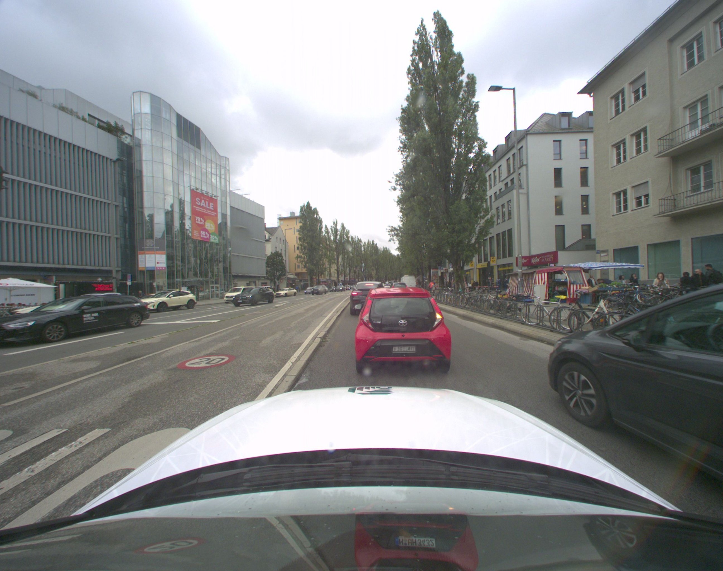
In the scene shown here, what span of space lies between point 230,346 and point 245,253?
5517cm

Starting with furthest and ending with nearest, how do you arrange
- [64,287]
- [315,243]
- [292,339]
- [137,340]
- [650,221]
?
[315,243]
[64,287]
[650,221]
[137,340]
[292,339]

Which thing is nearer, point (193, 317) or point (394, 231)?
point (193, 317)

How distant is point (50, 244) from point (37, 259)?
1.77 m

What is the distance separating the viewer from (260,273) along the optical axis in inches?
2419

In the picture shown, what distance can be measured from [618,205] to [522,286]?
42.3 feet

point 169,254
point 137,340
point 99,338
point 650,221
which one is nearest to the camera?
point 137,340

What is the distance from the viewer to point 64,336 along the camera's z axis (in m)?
8.87

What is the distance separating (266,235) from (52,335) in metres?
71.8

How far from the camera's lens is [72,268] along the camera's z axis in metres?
28.9

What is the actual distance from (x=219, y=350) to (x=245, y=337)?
1.41 m

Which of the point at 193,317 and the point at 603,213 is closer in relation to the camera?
the point at 193,317

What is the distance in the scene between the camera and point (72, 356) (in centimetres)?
591

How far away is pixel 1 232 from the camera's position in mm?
24614

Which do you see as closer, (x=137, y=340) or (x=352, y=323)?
(x=137, y=340)

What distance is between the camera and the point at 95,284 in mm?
27128

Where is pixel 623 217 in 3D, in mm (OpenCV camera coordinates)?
(20212, -5191, 21310)

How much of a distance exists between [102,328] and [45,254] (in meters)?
28.2

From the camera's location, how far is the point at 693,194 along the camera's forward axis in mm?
17027

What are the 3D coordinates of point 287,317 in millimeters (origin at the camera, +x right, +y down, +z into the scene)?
(-3513, 1453, 11984)

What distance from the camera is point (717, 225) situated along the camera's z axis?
15.6 m

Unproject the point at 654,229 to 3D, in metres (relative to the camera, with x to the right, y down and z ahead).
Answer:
(20.21, -3.75, 18.97)

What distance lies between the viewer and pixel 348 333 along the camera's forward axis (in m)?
8.31
